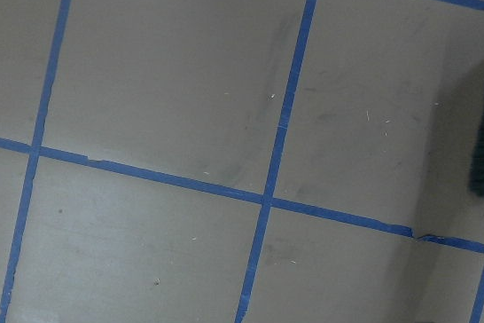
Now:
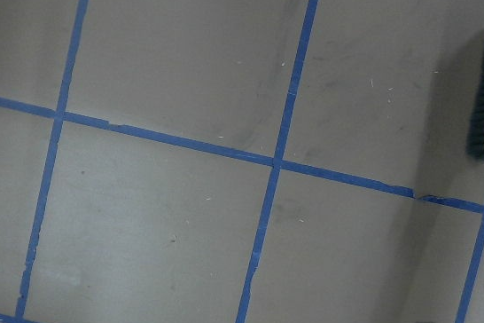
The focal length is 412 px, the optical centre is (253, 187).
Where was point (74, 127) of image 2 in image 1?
[50, 163]
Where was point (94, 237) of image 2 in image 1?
[72, 279]
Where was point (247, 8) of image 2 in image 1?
[235, 36]
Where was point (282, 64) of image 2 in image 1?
[272, 95]
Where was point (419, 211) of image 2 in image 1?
[419, 252]
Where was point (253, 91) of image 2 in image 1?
[241, 125]
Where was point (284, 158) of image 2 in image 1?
[275, 195]
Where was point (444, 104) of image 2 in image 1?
[445, 137]
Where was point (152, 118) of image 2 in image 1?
[134, 153]
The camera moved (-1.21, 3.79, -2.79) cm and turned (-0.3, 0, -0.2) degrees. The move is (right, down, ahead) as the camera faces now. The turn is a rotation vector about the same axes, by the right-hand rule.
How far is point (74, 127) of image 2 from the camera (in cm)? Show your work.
Match in image 1: (50, 163)
Lens distortion: small
With the camera's turn undone = (50, 163) rotated by (0.3, 0, 0.2) degrees = (50, 160)
Shift in y = 160 - 127 = 33 px
Pixels from centre = 160 - 187 = -27 px
Depth = (focal length * move down - pixels from centre * move ahead) / shift = (412 * 3.79 - (-27) * (-2.79)) / 33 = (1561.48 - 75.33) / 33 = 1486.15 / 33 = 45.0 cm
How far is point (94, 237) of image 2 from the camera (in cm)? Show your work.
Match in image 1: (72, 279)
Lens distortion: small
With the camera's turn undone = (72, 279) rotated by (0.3, 0, 0.2) degrees = (72, 276)
Shift in y = 276 - 237 = 39 px
Pixels from centre = 276 - 187 = 89 px
Depth = (focal length * move down - pixels from centre * move ahead) / shift = (412 * 3.79 - 89 * (-2.79)) / 39 = (1561.48 - (-248.31)) / 39 = 1809.79 / 39 = 46.4 cm
